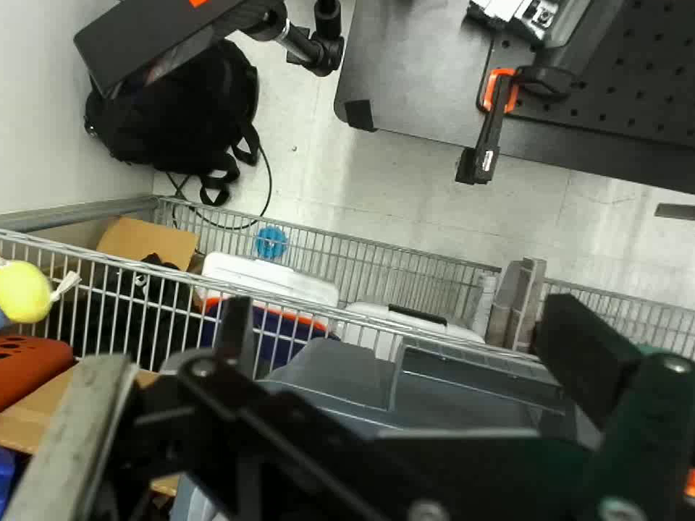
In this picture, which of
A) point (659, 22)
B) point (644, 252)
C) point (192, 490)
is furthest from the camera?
point (644, 252)

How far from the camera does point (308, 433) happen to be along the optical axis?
0.086m

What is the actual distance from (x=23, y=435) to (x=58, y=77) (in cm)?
71.4

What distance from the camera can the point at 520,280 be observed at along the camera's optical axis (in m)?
1.179

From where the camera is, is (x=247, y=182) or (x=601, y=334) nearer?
(x=601, y=334)

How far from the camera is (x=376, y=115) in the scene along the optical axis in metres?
0.566

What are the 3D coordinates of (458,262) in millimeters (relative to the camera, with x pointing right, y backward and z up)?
(267, -1313, -4)

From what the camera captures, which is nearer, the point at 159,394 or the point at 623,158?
the point at 159,394

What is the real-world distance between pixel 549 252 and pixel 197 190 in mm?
931

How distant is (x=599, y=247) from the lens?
1320 mm

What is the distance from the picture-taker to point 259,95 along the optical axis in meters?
1.395

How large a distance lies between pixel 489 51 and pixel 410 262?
2.796 feet

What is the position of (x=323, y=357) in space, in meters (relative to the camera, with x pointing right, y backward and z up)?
(-0.026, -0.568, -0.103)

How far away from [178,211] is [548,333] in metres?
1.405

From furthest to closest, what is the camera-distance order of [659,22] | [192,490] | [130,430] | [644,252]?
1. [644,252]
2. [659,22]
3. [192,490]
4. [130,430]

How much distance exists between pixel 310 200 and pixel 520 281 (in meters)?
0.564

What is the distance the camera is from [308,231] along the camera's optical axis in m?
1.384

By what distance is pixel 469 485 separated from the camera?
8.6cm

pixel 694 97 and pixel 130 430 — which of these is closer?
pixel 130 430

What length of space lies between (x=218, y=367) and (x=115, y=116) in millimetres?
1029

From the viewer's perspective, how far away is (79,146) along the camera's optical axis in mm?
1052

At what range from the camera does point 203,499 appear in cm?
39.4

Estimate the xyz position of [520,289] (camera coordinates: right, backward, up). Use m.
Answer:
(0.368, -1.175, -0.061)
